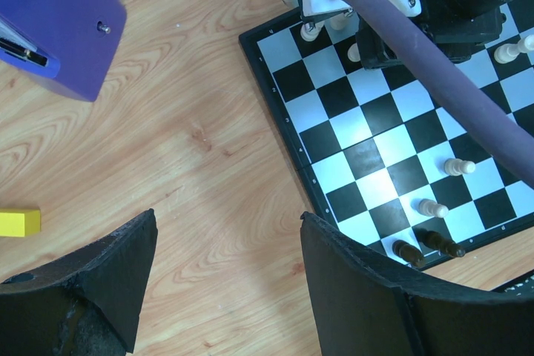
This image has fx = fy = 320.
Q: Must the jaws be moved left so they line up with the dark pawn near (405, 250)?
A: no
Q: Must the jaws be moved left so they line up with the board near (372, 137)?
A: no
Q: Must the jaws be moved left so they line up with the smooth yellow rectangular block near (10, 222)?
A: yes
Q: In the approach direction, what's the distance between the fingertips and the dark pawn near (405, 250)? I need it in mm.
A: 55 mm
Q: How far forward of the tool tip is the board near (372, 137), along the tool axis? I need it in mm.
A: 146 mm
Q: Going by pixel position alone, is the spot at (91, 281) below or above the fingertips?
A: below
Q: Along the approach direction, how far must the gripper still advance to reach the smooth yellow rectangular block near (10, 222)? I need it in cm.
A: 8.9 cm
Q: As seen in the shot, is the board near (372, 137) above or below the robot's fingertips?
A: above
